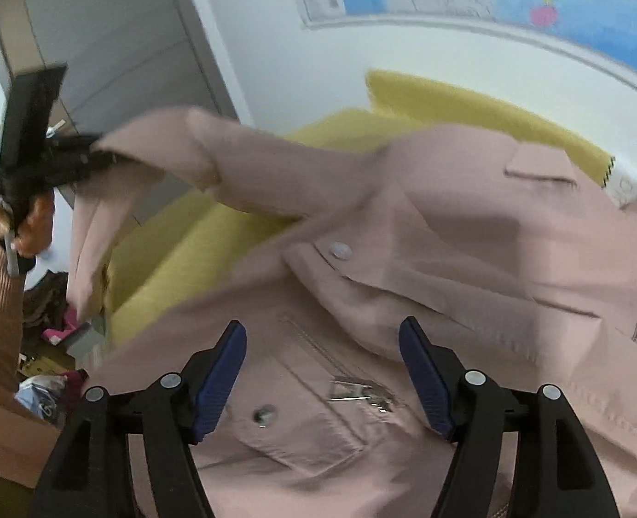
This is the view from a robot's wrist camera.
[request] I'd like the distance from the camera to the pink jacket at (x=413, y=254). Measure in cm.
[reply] The camera is 17.5 cm from the pink jacket at (x=413, y=254).
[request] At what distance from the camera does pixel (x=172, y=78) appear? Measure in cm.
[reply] Estimated at 92.6 cm.
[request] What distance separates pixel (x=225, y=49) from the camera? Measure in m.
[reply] It's 0.915 m away.
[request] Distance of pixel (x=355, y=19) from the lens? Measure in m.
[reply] Depth: 0.374 m.
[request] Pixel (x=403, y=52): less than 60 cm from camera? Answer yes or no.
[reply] yes
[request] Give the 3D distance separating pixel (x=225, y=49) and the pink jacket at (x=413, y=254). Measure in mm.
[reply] Around 1242 mm, point to point.
